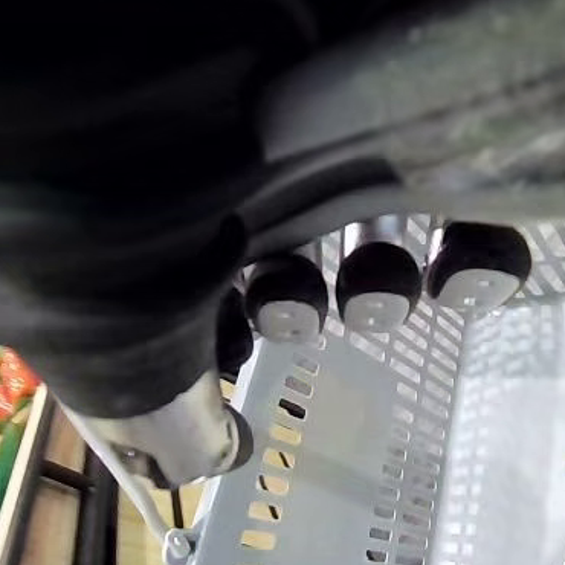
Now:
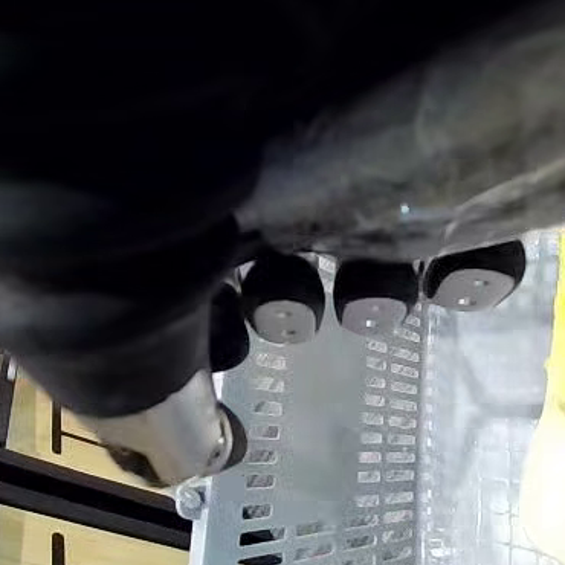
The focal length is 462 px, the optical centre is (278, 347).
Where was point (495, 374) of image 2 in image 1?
hidden
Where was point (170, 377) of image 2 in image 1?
on the gripper
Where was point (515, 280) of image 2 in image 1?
on the gripper
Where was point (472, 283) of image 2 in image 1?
on the gripper
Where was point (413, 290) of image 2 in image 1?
on the gripper
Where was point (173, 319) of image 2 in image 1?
on the gripper
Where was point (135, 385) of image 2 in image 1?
on the gripper
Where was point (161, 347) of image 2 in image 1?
on the gripper
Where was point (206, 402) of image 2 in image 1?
on the gripper
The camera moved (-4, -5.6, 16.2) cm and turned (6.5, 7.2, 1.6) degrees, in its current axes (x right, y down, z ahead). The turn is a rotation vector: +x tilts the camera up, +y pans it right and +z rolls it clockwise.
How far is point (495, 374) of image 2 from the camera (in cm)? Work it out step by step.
In image 1: hidden, so can't triangulate
Estimated depth: about 30.5 cm
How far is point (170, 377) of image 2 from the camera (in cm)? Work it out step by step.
In image 1: it moves with the camera, so can't triangulate
Estimated depth: about 7.5 cm
